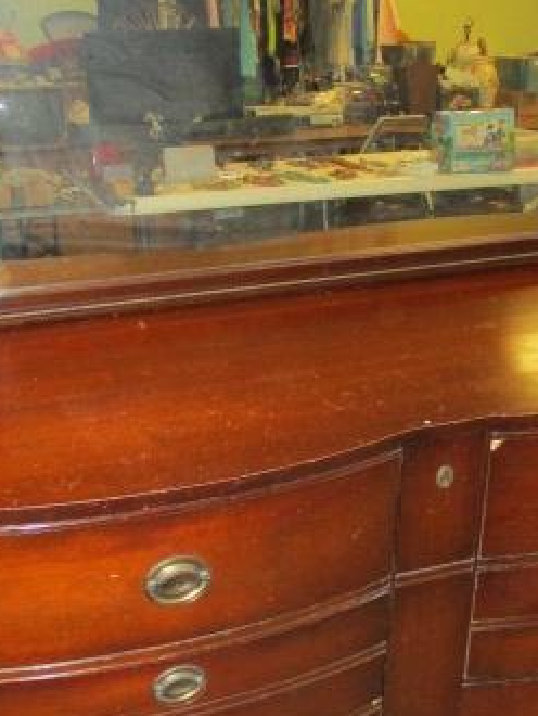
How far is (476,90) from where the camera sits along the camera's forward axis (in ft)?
5.37

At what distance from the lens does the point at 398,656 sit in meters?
1.33

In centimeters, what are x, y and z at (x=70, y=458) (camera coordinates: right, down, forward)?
(-22, 11, 110)

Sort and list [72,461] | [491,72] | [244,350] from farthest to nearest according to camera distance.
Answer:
[491,72]
[244,350]
[72,461]

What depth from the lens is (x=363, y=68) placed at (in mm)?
1541

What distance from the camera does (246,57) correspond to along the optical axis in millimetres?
1462

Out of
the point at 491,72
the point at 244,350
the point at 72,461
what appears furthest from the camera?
the point at 491,72

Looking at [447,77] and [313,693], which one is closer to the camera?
[313,693]

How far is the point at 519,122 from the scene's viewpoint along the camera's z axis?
1.69m

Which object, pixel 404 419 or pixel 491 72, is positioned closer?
pixel 404 419

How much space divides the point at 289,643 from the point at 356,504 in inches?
7.9

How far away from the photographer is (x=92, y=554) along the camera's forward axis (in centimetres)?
108

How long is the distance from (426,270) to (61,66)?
0.66 metres

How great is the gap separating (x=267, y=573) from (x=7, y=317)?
553 mm

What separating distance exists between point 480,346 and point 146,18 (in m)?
0.65

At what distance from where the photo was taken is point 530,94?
66.1 inches

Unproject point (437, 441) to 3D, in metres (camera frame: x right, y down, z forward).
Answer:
(0.21, 0.10, 1.21)

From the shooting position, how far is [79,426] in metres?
1.17

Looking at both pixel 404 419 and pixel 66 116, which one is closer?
pixel 404 419

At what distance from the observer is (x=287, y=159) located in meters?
1.54

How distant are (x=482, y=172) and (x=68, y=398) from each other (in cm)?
84

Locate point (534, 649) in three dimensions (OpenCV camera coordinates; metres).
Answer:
(0.38, 0.41, 1.40)

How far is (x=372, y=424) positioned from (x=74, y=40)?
2.20ft
